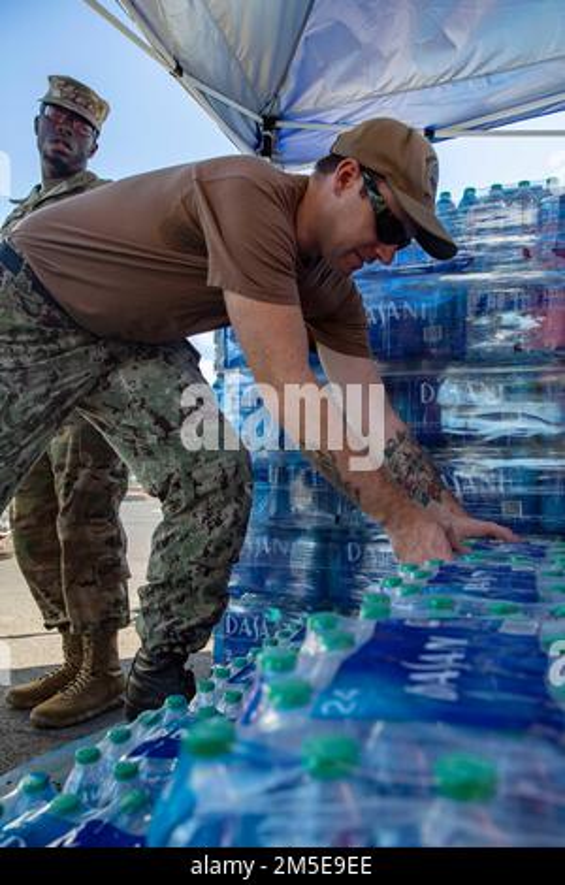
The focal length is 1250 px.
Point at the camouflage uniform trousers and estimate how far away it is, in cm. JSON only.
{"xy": [74, 531], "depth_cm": 290.4}
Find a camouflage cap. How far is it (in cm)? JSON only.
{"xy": [76, 98], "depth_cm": 317.2}
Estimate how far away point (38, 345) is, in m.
2.435
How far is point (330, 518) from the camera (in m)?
2.922
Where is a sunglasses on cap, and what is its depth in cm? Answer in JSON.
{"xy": [385, 217], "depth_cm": 217.7}
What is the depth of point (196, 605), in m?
2.415
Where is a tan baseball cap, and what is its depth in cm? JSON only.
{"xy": [402, 174], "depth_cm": 216.2}
